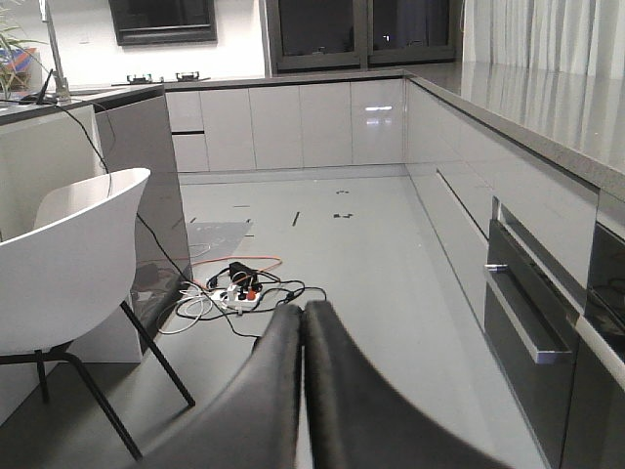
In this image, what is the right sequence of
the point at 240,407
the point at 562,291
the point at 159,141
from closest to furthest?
the point at 240,407 → the point at 562,291 → the point at 159,141

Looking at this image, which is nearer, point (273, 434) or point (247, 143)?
point (273, 434)

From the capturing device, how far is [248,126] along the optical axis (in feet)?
11.011

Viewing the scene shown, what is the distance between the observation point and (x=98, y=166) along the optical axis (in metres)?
1.585

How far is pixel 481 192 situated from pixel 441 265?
626 millimetres

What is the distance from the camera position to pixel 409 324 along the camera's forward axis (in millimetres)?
1606

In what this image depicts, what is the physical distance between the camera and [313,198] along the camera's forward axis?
117.03 inches

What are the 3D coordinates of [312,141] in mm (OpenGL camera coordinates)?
(78, 494, -3325)

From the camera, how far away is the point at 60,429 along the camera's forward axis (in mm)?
1476

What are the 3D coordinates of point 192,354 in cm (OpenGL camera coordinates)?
(-39.8, -52.2, -179.1)

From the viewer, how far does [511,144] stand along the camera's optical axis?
3.667 ft

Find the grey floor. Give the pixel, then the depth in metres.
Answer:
(391, 254), 2.118 metres

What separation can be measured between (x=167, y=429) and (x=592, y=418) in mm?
1126

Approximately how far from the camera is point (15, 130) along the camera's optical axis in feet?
3.922

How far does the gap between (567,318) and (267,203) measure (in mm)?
2233

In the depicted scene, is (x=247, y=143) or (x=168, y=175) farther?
(x=247, y=143)

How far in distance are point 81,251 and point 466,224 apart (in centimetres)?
118.5

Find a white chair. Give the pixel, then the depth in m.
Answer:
[68,254], 0.971 m

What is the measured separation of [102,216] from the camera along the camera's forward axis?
1019 millimetres
